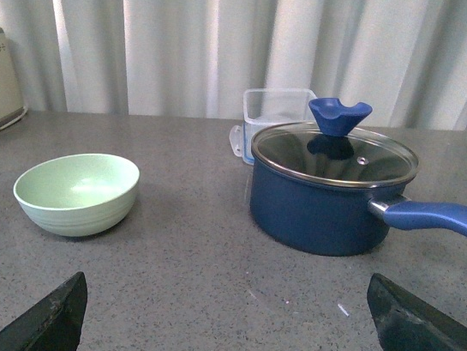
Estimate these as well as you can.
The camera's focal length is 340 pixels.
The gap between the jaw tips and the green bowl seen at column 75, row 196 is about 37.4 cm.
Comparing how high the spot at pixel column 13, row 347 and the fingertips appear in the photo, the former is lower.
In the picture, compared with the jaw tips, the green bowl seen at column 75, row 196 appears higher.
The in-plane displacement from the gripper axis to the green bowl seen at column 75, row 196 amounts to 16.0 cm to the left and 14.0 cm down.
